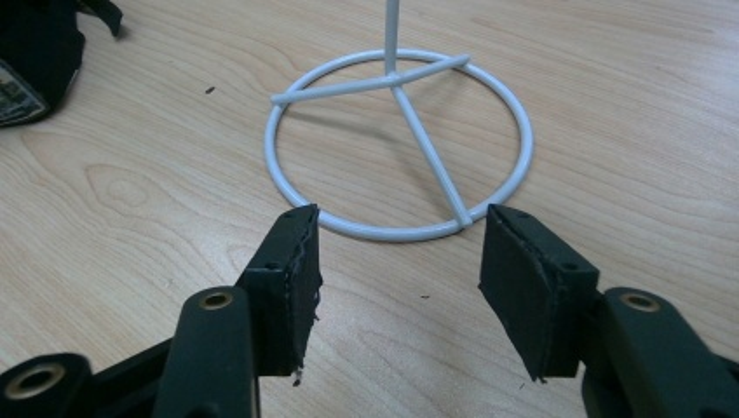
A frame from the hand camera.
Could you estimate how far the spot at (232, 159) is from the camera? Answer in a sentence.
The spot at (232, 159) is at a depth of 7.6 in.

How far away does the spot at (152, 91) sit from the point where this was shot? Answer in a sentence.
Along the camera's viewing axis, the spot at (152, 91) is 8.9 in out.

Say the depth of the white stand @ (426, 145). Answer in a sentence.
The white stand @ (426, 145) lies at roughly 6.7 in from the camera.

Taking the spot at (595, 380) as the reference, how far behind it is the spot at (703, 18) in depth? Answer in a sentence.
In this image, the spot at (703, 18) is behind the spot at (595, 380) by roughly 7.3 in.

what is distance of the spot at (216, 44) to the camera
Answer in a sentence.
The distance between the lens and the spot at (216, 44) is 10.0 in.

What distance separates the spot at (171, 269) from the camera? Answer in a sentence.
The camera sees the spot at (171, 269) at a depth of 6.2 in.

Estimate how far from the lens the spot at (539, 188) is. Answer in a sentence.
Seen from the camera, the spot at (539, 188) lies at a depth of 6.9 in.

